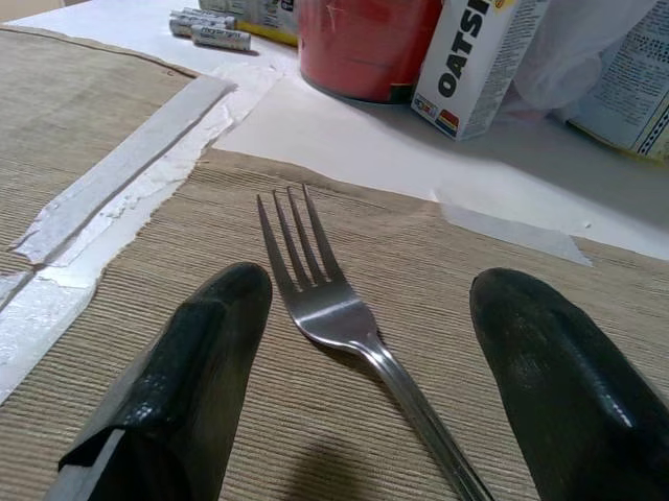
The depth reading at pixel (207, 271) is one hundred fifty millimetres.
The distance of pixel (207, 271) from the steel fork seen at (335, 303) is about forty-seven millimetres.
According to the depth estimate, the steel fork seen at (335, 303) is one hundred forty-eight millimetres from the camera.
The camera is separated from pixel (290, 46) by three hundred sixty-two millimetres.
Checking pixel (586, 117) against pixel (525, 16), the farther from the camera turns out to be pixel (586, 117).
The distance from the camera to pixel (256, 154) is two hundred sixteen millimetres.
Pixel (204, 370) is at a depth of sixty-five millimetres.
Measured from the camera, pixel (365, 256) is one hundred seventy millimetres away.
